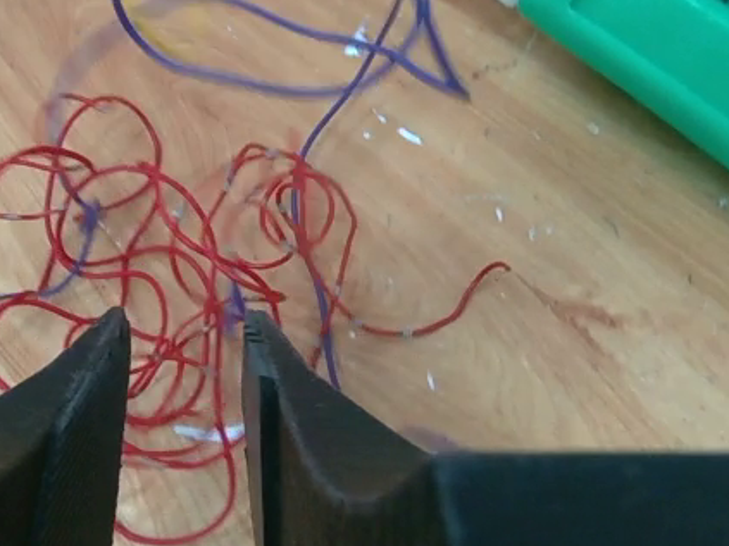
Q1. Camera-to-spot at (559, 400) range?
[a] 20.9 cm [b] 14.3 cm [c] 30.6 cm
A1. a

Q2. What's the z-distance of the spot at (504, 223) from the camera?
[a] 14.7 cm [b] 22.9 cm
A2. b

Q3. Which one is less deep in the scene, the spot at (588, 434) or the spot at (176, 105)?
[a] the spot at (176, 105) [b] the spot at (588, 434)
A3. b

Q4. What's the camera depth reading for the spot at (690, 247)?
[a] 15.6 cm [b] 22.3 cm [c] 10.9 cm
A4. b

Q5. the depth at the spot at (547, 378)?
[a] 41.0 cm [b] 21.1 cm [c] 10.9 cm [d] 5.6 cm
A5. b

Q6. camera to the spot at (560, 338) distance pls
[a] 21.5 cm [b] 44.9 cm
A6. a

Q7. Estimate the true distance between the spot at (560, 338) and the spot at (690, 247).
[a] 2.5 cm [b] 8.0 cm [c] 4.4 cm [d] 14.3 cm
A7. c

